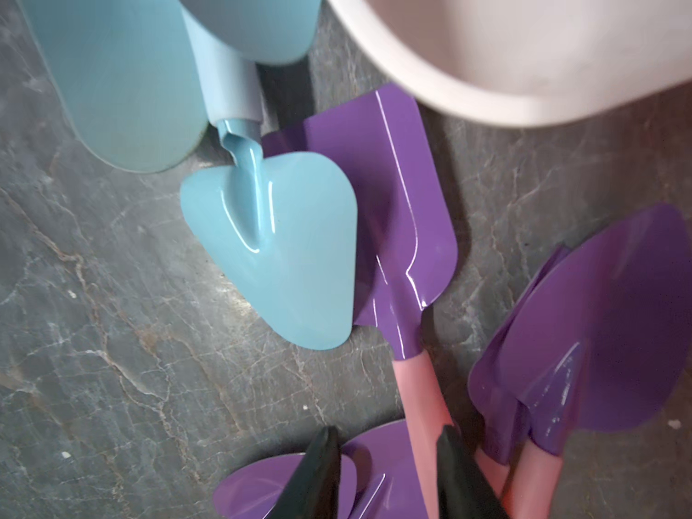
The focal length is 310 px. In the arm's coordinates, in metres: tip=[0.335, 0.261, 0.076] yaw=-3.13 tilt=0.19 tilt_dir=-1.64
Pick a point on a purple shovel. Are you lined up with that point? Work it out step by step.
Purple shovel: pixel (407, 190)
Where the gripper would land: (384, 340)
Error right in the picture ≈ 0.010 m
Error up in the picture ≈ 0.069 m
Picture right, in the arm's axes = (cos(yaw), sin(yaw)) = (cos(-3.13), sin(-3.13)) = (-1.000, -0.012)
Picture up, in the arm's axes = (-sin(yaw), cos(yaw)) = (0.012, -1.000)
Move = error right * picture right + error up * picture up = 0.010 * (-1.000, -0.012) + 0.069 * (0.012, -1.000) = (-0.009, -0.069) m
Goal = tip + move = (0.335, 0.261) + (-0.009, -0.069) = (0.326, 0.192) m
Length of the move = sqrt((-0.009)^2 + (-0.069)^2) = 0.070 m
Lined up (within 0.02 m)? 0.070 >= 0.02, so no
